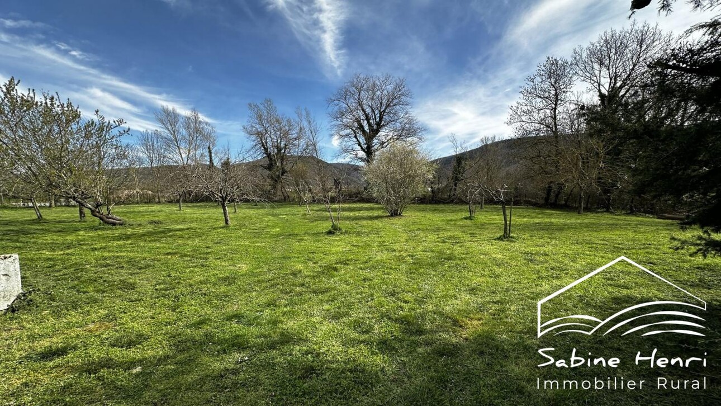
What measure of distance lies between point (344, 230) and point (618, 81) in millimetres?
18633

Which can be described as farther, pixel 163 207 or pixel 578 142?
pixel 163 207

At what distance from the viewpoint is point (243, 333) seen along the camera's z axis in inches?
112

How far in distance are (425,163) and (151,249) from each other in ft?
48.4

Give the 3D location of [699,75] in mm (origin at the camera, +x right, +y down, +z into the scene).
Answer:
(3091, -1159, 2363)

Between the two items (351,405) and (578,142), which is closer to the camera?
(351,405)

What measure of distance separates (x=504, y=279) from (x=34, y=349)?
595 cm

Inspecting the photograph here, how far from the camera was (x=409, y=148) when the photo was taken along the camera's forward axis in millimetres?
16000

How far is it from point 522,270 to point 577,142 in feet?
49.5

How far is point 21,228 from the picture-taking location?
31.2ft

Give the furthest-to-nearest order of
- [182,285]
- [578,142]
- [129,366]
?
[578,142] → [182,285] → [129,366]

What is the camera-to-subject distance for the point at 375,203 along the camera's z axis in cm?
2394

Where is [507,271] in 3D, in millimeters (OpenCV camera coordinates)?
(2679, 1245, 4715)

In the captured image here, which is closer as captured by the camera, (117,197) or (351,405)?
(351,405)

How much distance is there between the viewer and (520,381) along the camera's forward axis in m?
2.08

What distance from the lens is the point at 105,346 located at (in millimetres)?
2662

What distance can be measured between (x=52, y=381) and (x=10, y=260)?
8.61 feet

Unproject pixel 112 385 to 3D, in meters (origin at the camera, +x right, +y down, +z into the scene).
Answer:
(-2.01, 1.48, 2.11)

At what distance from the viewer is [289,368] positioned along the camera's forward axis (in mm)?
2295

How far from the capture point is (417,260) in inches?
221

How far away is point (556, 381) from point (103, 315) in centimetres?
507

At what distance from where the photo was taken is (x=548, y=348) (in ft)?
8.23

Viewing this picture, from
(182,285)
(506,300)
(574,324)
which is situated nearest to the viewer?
(574,324)
